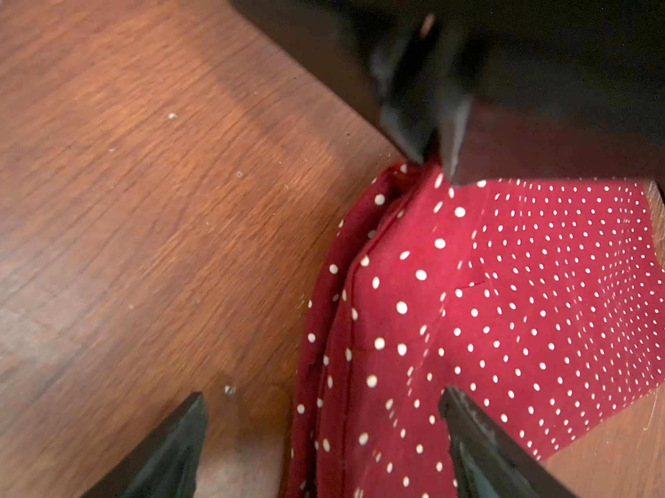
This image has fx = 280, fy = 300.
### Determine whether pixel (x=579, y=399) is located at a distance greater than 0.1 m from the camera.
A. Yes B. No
A

